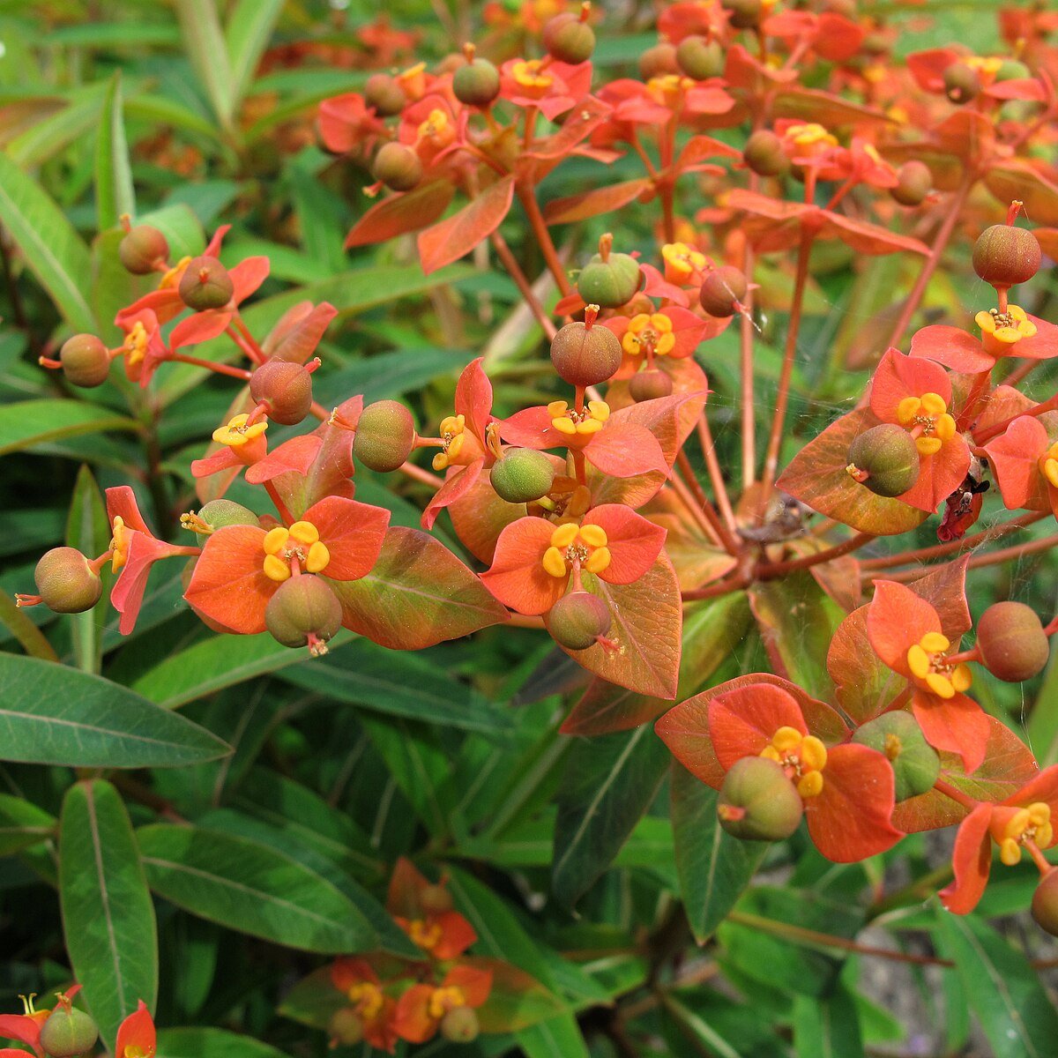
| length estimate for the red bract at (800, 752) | 0.7 in |
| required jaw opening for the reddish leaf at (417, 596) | 0.4 in |
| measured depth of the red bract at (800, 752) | 4.4 in |
